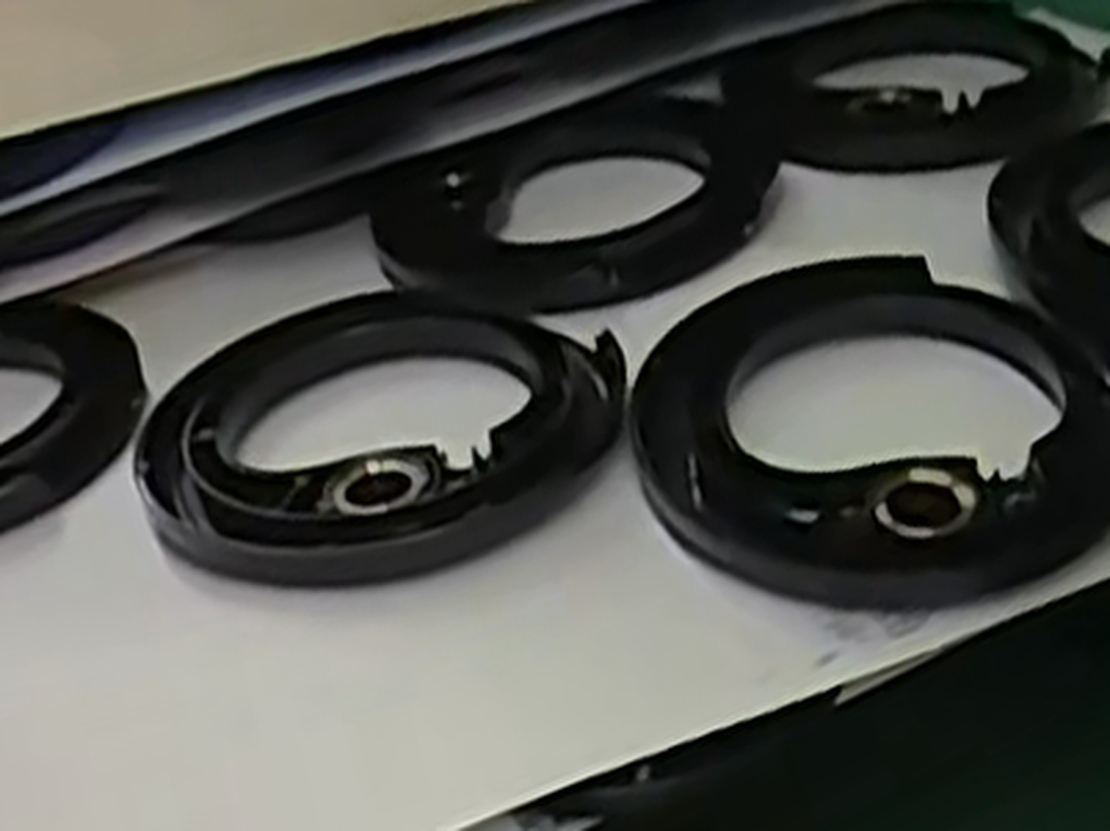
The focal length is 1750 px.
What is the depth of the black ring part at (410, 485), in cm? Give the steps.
Endpoints: (141, 497), (624, 378)
True size: about 13.7 cm
Apparent size = sqrt((624 - 141)^2 + (497 - 378)^2) = 497 px
Depth = focal length * true size / apparent size = 1750 * 13.7 / 497 = 48.2 cm
